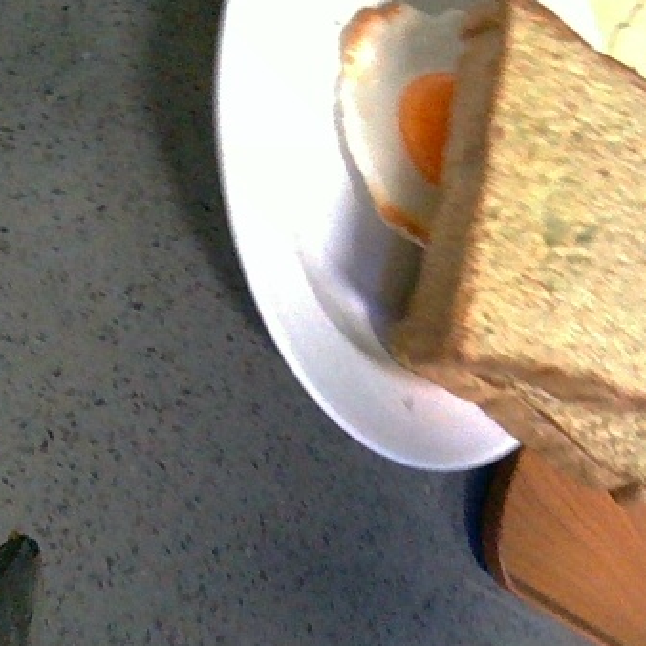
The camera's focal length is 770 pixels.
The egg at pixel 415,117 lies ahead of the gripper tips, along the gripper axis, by 18.0 centimetres.
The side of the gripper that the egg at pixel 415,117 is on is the right.
